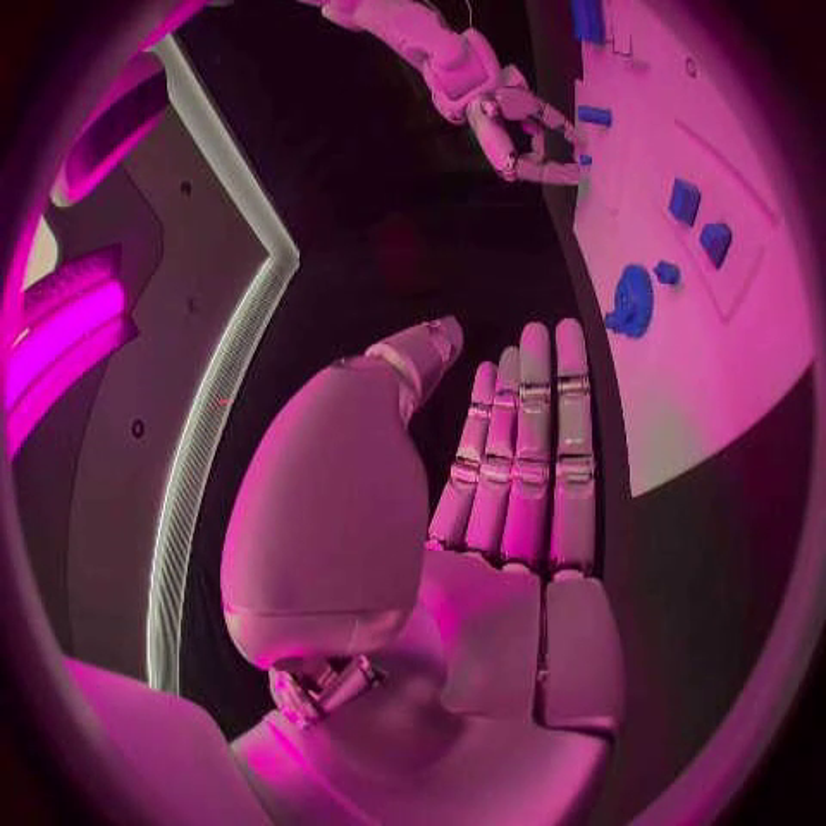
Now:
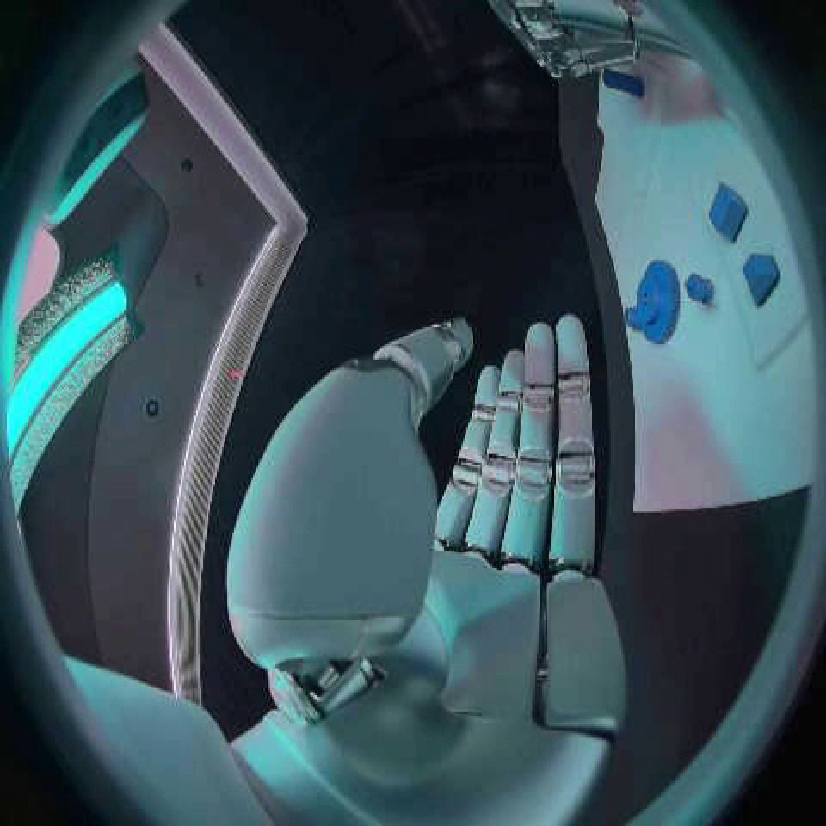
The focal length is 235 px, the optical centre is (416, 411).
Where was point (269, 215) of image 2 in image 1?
[262, 247]
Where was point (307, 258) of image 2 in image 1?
[297, 292]
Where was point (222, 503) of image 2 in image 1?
[206, 532]
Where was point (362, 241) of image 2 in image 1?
[352, 276]
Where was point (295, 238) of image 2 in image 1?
[286, 271]
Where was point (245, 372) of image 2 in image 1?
[232, 401]
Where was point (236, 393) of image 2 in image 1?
[222, 421]
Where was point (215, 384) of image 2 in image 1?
[202, 410]
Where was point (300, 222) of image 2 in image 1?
[292, 256]
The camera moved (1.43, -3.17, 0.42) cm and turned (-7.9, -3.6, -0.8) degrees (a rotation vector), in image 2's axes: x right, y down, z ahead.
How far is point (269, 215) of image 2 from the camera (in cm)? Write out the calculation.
Match in image 1: (262, 247)
Lens distortion: too large to triangulate
Estimated depth ≈ 110.5 cm
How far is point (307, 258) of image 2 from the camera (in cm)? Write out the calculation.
Match in image 1: (297, 292)
Lens distortion: too large to triangulate
Estimated depth ≈ 118.3 cm
